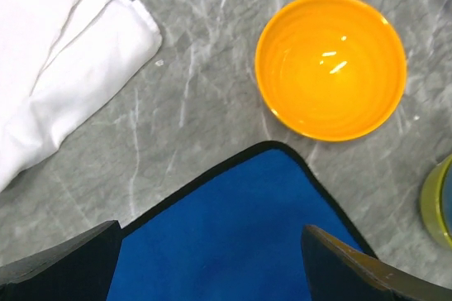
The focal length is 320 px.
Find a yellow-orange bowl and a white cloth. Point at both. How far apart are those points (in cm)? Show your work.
Yellow-orange bowl: at (331, 70), depth ≈ 29.6 cm
White cloth: at (46, 57), depth ≈ 29.5 cm
Offset in the image plane ≈ 26.3 cm
Depth offset = 29.6 − 29.5 = 0.1 cm
Straight-line distance = √(offset in the image plane² + depth offset²) = √(26.3² + 0.1²) = 26.3 cm
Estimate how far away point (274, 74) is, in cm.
28.7
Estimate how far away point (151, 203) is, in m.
0.301
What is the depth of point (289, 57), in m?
0.292
